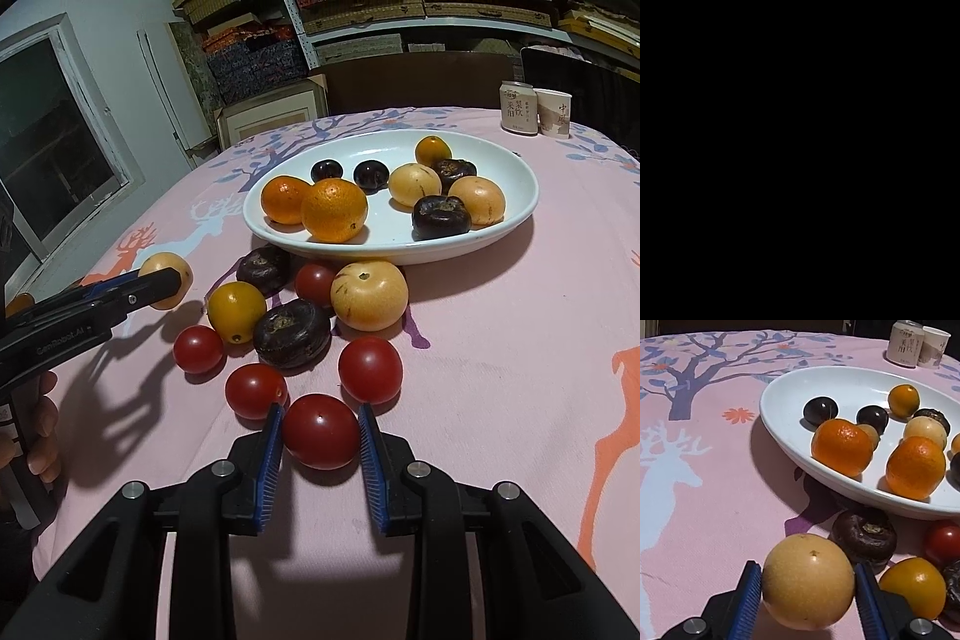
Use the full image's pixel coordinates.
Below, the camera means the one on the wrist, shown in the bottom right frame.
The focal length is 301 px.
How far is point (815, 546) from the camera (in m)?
0.116
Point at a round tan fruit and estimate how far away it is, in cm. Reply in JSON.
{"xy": [809, 582], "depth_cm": 10.6}
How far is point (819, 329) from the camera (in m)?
1.219
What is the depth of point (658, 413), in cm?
28.3
